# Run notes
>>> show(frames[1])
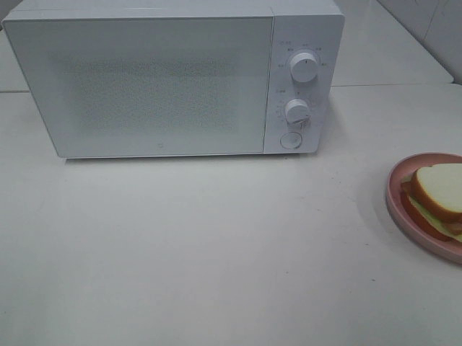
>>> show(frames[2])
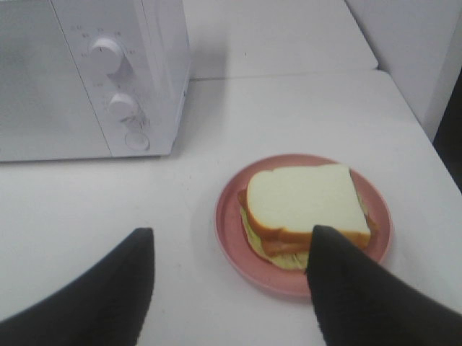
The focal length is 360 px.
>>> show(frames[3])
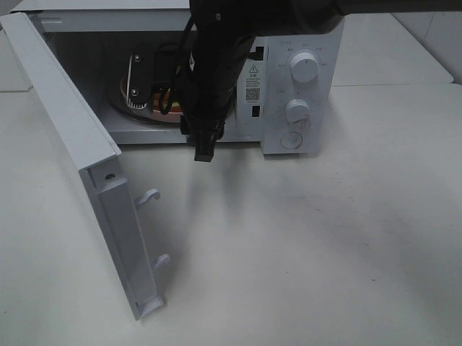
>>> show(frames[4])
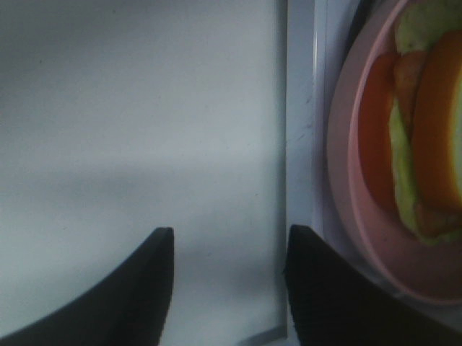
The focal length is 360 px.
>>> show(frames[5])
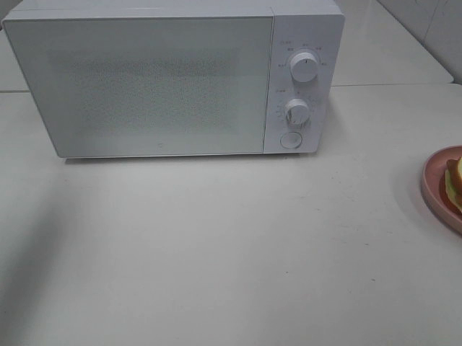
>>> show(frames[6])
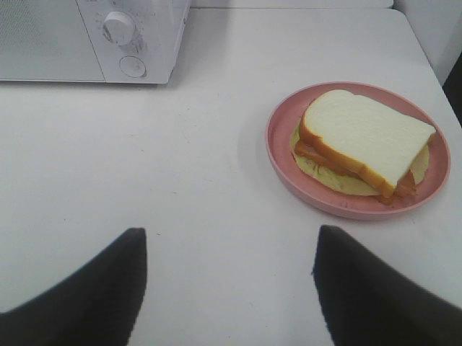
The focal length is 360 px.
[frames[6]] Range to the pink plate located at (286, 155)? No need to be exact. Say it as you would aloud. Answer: Forty-four centimetres
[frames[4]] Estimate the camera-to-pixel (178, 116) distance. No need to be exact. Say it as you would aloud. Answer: Twenty-two centimetres
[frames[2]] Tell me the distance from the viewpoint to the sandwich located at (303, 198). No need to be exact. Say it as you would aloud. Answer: Forty-two centimetres
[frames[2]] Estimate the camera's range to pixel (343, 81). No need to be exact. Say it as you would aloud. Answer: Seventy-one centimetres
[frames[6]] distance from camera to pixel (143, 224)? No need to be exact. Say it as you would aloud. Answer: Forty centimetres
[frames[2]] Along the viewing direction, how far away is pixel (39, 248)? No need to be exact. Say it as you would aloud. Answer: Forty-six centimetres
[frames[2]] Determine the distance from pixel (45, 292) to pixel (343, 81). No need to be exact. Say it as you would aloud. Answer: Sixty-one centimetres
